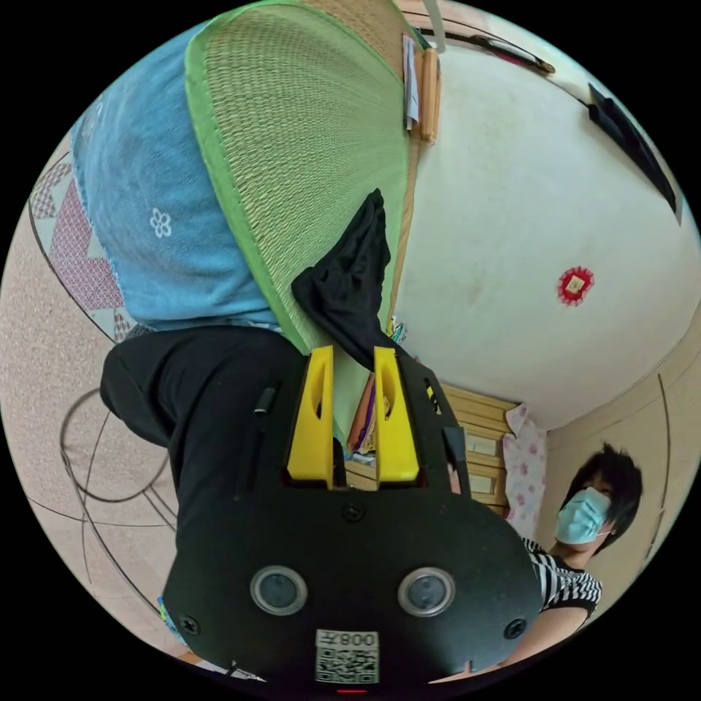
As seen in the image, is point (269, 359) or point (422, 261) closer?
point (269, 359)

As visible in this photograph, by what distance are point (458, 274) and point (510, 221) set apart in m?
0.472

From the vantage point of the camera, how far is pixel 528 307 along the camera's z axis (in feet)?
3.682

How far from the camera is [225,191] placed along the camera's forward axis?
111 millimetres

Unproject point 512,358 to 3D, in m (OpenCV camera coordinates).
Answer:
(1.486, 0.020, 1.598)

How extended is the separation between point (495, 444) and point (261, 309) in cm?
265.0

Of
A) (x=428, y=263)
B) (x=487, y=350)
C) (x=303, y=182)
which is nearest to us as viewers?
(x=303, y=182)

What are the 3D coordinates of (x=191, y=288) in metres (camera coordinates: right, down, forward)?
(-0.206, -0.086, 0.204)

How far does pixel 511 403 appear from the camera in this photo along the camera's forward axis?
215.6 cm

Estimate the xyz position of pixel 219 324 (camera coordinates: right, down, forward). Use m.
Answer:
(-0.196, -0.047, 0.260)

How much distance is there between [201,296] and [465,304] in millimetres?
1539

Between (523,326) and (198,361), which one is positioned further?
(523,326)

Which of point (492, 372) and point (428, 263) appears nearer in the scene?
point (428, 263)

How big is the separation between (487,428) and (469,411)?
11.79 inches

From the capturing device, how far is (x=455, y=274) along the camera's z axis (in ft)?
3.840

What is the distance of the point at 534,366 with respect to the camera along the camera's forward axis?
1552mm

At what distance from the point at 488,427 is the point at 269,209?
2.666 metres

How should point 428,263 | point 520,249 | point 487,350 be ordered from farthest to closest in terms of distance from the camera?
point 487,350 → point 428,263 → point 520,249

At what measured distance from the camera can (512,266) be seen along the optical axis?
0.951 metres

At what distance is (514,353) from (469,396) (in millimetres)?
875

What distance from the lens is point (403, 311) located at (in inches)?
63.18

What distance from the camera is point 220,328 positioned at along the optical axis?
10.01 inches

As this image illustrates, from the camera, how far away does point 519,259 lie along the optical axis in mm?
892
